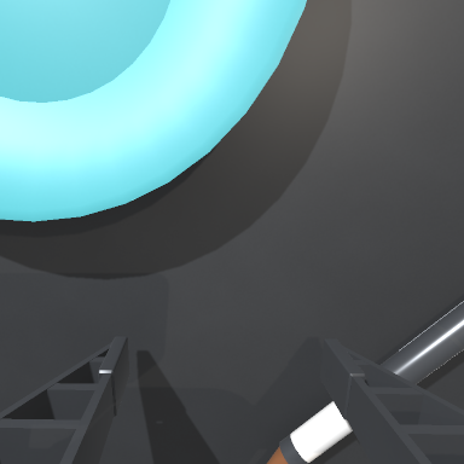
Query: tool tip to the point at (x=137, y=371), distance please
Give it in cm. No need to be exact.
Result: The fingertips are 4 cm from the point at (x=137, y=371).
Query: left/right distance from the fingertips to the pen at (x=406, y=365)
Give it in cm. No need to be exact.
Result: That's 6 cm to the right.
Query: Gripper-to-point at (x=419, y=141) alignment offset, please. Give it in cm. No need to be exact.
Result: Shift 6 cm to the right and 7 cm up.
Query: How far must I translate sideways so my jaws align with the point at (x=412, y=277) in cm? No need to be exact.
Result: Best guess: 7 cm to the right.
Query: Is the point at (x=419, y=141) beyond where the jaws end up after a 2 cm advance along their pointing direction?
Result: No
